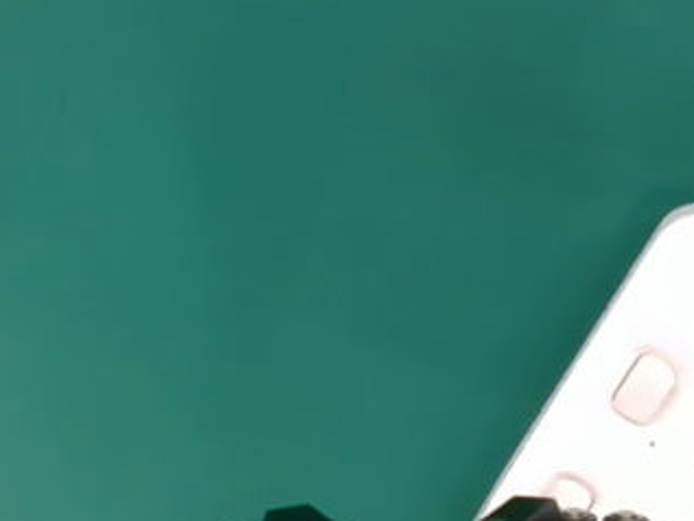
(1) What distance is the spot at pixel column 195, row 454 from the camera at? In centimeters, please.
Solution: I'd say 34.3cm.
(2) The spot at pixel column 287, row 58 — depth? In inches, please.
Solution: It's roughly 12.2in from the lens.
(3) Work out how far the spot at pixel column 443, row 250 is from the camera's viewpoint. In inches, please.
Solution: Close to 12.0in.
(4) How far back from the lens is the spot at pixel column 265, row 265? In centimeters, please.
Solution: I'd estimate 32.4cm.
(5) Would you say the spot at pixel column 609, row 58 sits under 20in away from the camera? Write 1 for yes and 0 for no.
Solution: 1
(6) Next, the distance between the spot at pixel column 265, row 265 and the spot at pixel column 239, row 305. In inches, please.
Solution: That's roughly 0.7in.
